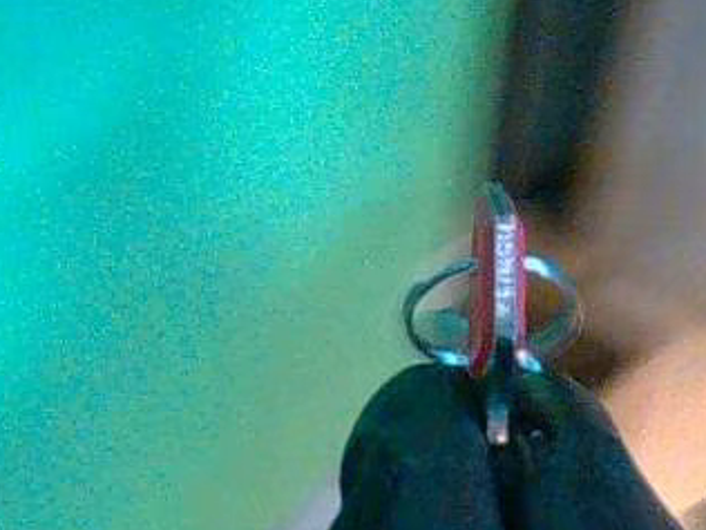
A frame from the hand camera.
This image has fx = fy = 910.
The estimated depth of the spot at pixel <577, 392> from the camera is 8 cm.
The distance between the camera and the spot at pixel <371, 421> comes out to 8 cm.
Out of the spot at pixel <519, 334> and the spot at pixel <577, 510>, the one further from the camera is the spot at pixel <519, 334>.
